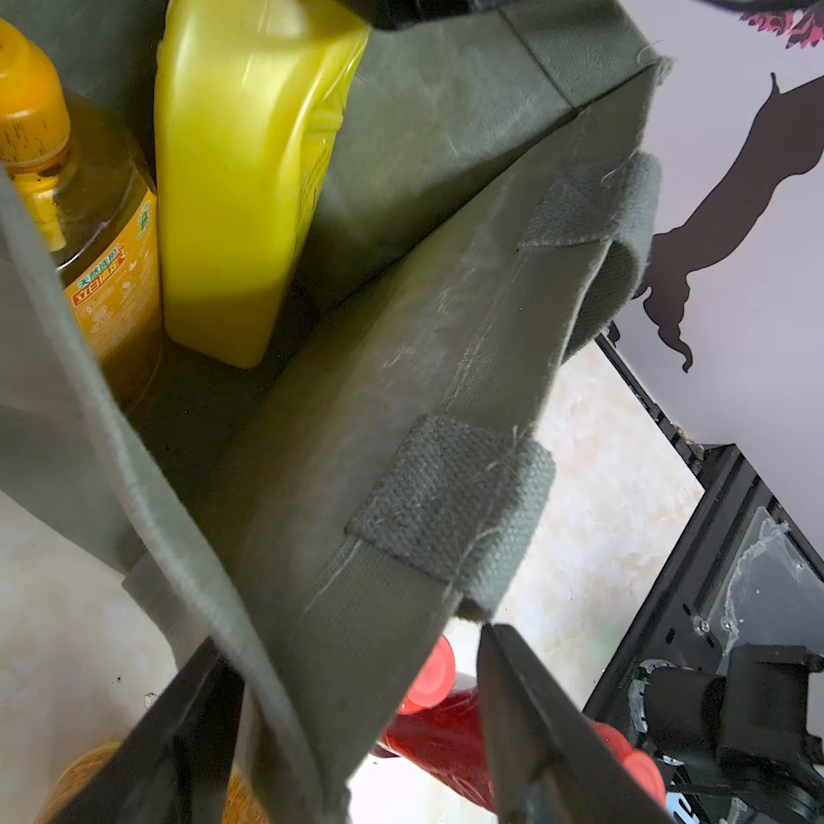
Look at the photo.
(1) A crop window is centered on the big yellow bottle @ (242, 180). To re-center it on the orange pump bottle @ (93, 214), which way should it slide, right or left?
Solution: left
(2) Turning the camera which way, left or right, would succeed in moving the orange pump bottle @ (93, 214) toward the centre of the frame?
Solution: left
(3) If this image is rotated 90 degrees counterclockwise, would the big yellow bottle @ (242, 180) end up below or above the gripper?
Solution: below
